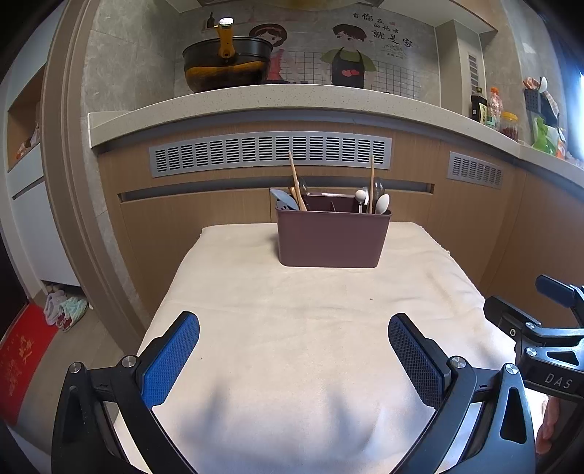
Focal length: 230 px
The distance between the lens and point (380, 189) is 0.375 m.
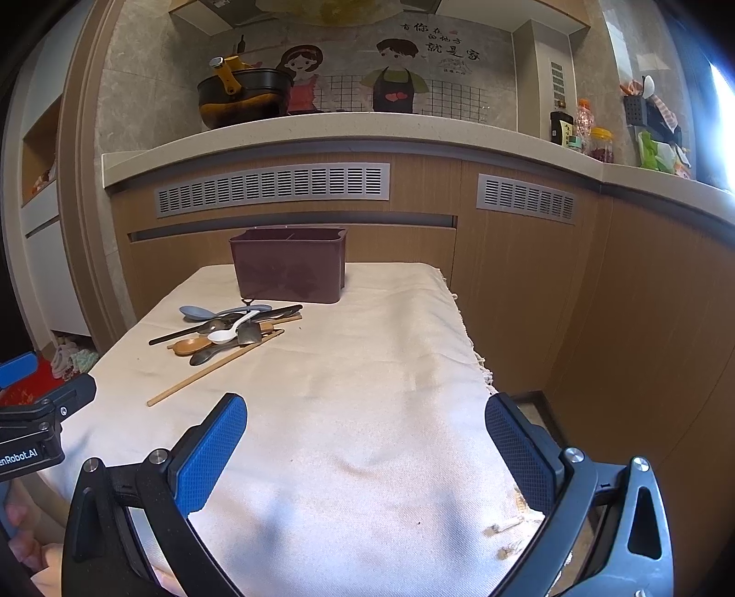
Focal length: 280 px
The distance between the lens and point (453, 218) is 0.564 m.
